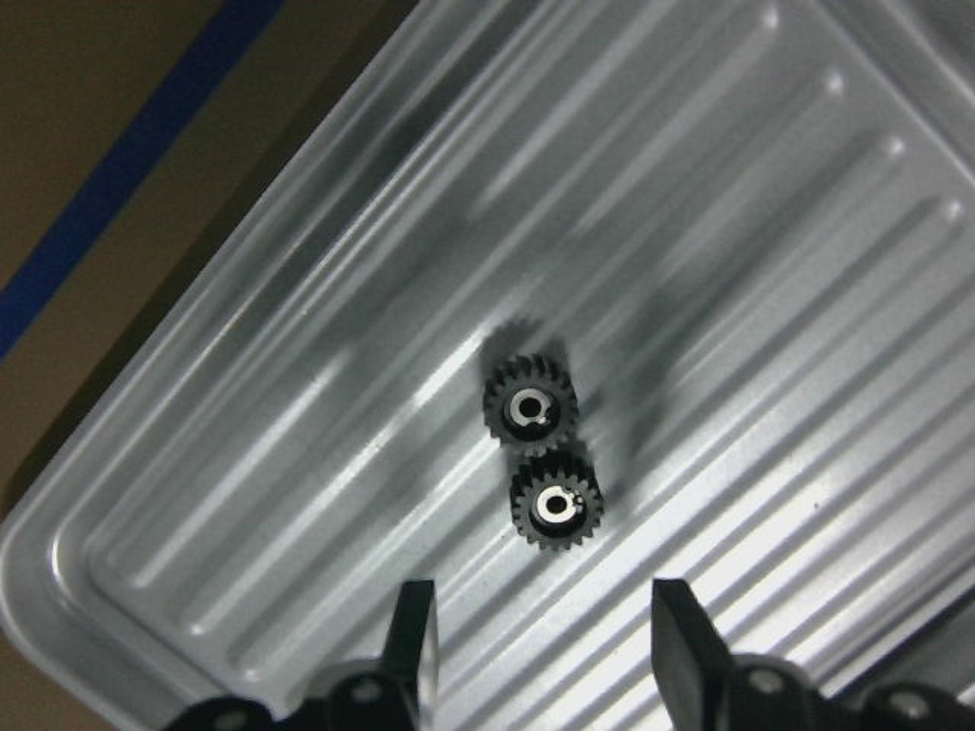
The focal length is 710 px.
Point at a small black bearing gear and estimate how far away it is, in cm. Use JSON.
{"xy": [556, 498], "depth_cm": 16.5}
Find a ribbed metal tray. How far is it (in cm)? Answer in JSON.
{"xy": [695, 198], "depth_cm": 15.4}
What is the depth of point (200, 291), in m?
0.163
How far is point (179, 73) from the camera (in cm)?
15.5
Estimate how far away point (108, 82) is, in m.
0.156
